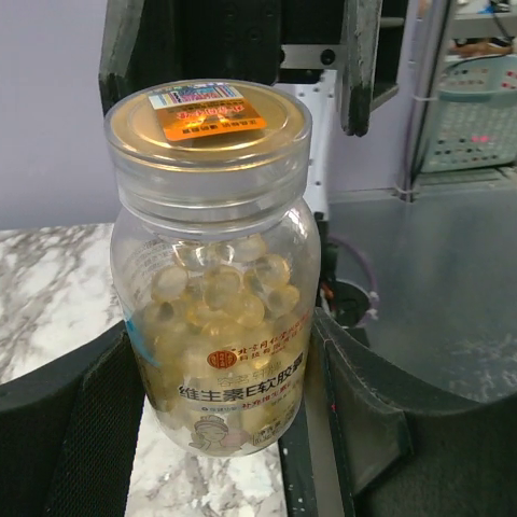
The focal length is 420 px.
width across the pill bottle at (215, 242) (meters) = 0.046
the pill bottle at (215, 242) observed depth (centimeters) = 8.1
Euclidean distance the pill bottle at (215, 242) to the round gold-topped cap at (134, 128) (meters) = 0.025
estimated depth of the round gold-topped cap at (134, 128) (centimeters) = 7.3
